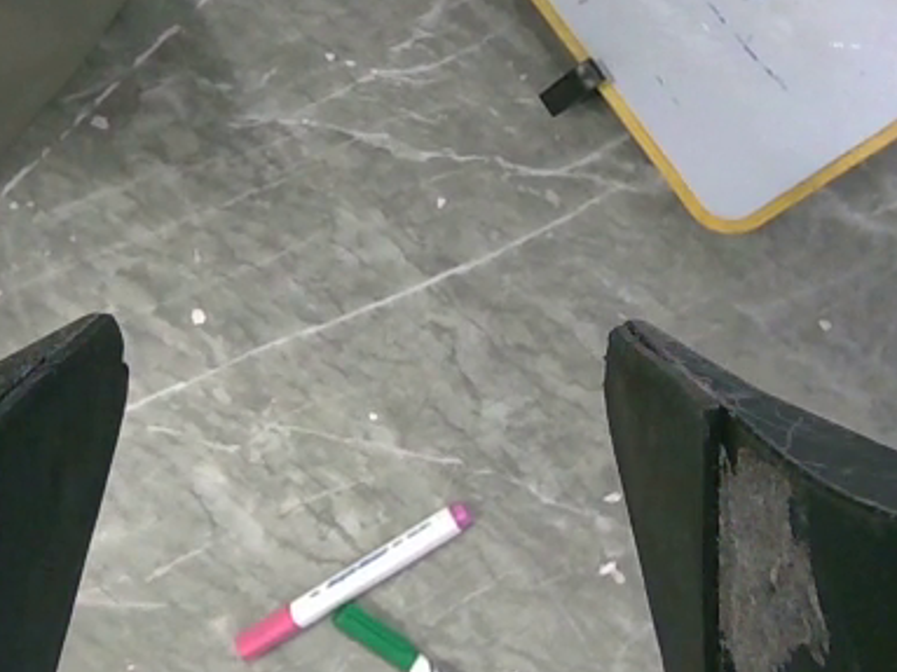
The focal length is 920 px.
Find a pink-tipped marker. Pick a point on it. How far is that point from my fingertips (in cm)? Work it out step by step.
Where the fingertips would meet: at (380, 327), depth ≈ 14.9 cm
Pink-tipped marker: at (446, 523), depth ≈ 42.2 cm
Forward = object depth - fingertip depth = 42.2 - 14.9 = 27.3 cm
Right of the fingertips ≈ 2.5 cm
Down from the fingertips ≈ 12.1 cm
Straight-line distance = √(forward² + right² + down²) = √(27.3² + 2.5² + 12.1²) = 30.0 cm
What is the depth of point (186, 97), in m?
0.47
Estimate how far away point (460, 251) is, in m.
0.45
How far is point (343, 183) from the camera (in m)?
0.46
